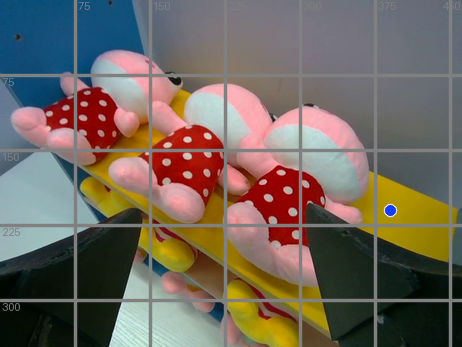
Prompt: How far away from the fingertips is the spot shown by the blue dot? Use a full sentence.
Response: The gap from the gripper tips to the spot shown by the blue dot is around 0.246 meters.

